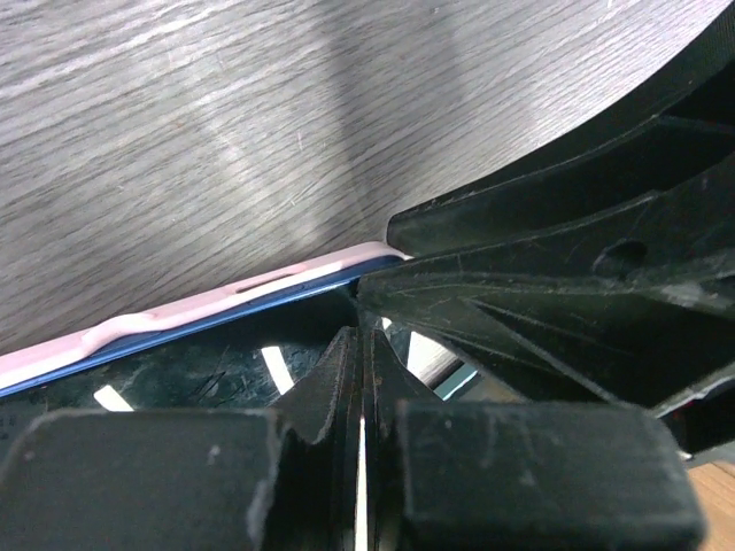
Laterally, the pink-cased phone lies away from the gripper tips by 7.5 cm left.
